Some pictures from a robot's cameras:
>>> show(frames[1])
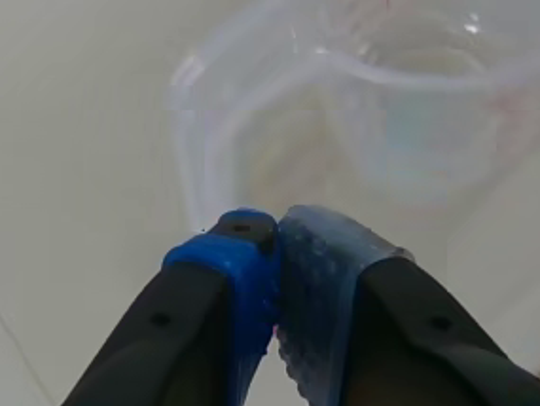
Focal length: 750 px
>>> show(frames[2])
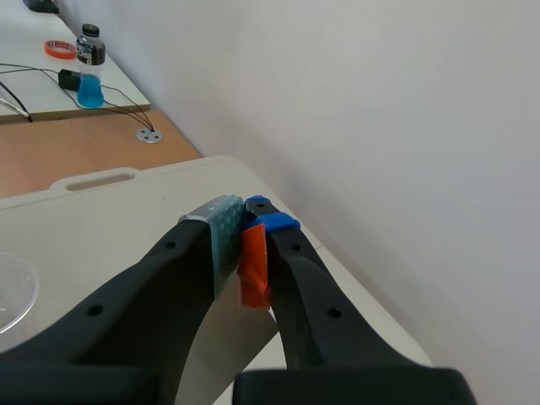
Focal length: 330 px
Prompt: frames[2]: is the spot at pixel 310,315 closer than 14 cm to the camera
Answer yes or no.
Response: Yes.

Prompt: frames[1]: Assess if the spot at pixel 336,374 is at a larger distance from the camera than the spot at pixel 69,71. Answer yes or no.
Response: No.

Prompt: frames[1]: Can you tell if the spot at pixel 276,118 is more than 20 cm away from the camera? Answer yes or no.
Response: Yes.

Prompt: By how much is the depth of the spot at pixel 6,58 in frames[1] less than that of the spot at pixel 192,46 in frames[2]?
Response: 57.7 cm.

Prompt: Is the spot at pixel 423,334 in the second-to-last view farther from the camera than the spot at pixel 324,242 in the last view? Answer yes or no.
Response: No.

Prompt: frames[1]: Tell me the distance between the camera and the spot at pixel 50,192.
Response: Around 27.7 cm.

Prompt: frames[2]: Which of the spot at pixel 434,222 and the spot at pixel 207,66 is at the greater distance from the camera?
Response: The spot at pixel 207,66.

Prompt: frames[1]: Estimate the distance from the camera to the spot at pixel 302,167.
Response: Around 27.6 cm.

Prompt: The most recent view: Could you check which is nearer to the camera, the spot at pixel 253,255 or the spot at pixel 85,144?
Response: The spot at pixel 253,255.

